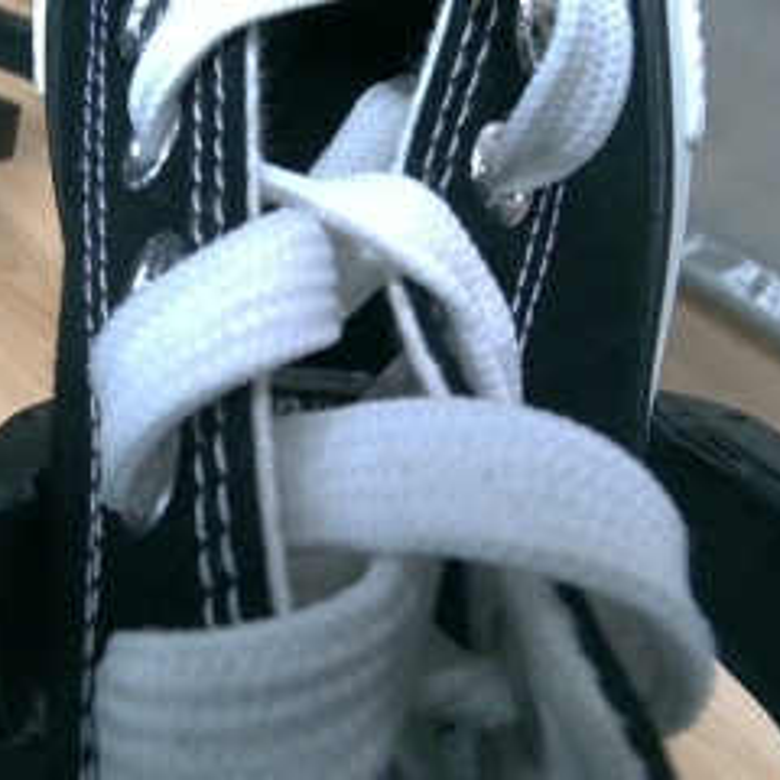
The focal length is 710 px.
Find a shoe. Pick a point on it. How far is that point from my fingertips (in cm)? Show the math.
Where the fingertips would meet: at (366, 430), depth: about 11.2 cm
Shoe: at (372, 593), depth: about 5.4 cm
Forward = object depth - fingertip depth = 5.4 - 11.2 = -5.8 cm
Right of the fingertips: about -0.4 cm
Down from the fingertips: about 0.9 cm
Straight-line distance = sqrt(forward^2 + right^2 + down^2) = sqrt((-5.8)^2 + (-0.4)^2 + 0.9^2) = 5.9 cm
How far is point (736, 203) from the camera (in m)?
0.26
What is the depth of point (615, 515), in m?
0.05
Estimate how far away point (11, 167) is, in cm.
35.9
